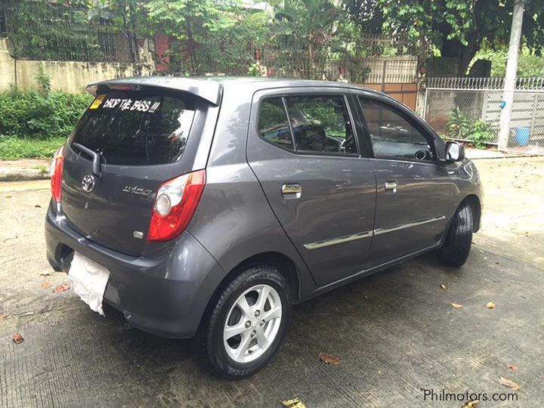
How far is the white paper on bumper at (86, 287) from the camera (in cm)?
248.8
